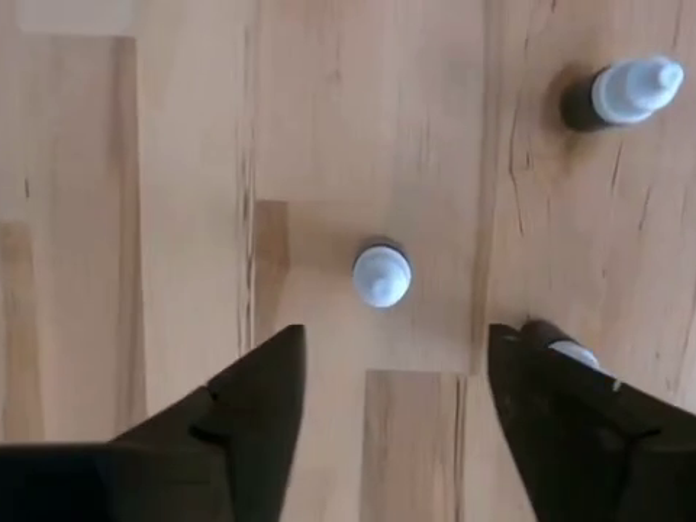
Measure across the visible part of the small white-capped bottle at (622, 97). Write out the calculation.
Real size ≈ 1.7 cm
Opposite edges: (617, 63), (627, 123)
Apparent size = √((627 - 617)² + (123 - 63)²) = 61 px
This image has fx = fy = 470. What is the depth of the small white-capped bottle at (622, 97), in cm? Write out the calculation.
Distance from the camera = focal length · real size / apparent size = 470 · 1.7 / 61 = 13.1 cm
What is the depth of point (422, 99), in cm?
17.0
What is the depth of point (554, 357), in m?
0.09
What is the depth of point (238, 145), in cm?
17.6
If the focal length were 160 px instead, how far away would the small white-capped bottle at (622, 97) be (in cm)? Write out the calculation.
Distance from the camera = focal length · real size / apparent size = 160 · 1.7 / 61 = 4.5 cm
